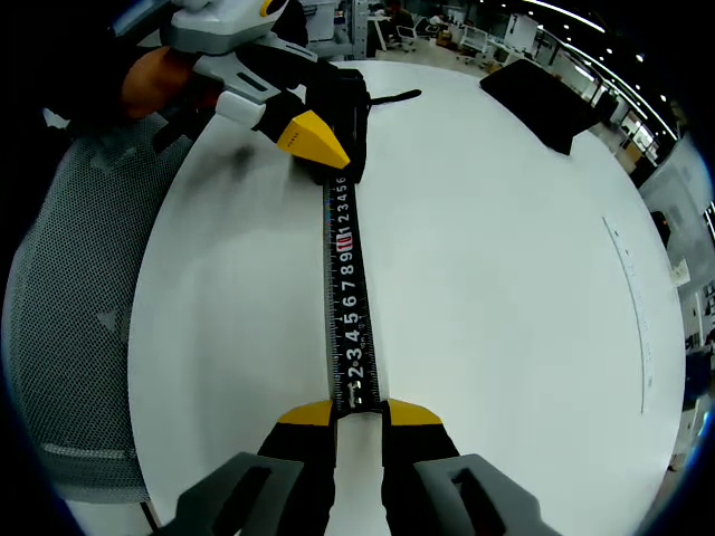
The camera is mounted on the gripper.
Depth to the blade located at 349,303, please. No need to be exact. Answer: I'd estimate 13 centimeters.
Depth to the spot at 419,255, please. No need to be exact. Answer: I'd estimate 16 centimeters.
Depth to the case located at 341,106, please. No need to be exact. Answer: I'd estimate 13 centimeters.
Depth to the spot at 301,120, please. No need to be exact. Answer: I'd estimate 12 centimeters.
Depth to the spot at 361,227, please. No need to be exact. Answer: I'd estimate 17 centimeters.
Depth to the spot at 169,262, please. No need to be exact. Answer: I'd estimate 16 centimeters.
